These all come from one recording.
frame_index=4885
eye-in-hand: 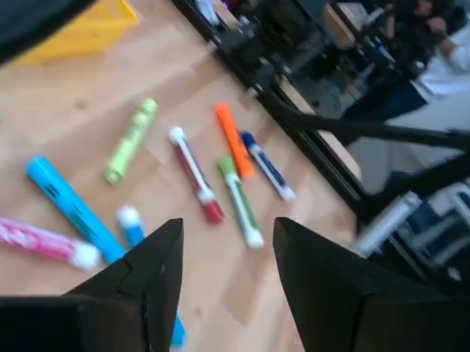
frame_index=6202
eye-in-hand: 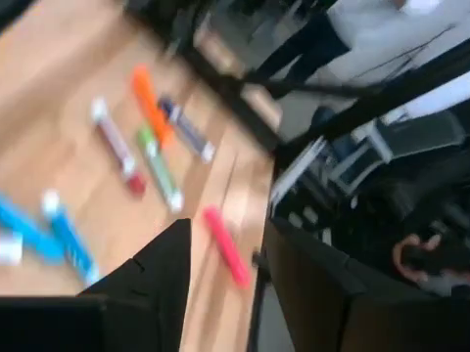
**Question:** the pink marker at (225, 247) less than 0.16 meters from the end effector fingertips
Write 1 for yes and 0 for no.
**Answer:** 0

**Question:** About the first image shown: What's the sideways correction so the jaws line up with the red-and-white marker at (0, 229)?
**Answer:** Left by 0.15 meters

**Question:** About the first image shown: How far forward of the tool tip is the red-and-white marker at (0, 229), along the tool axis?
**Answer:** 0.09 meters

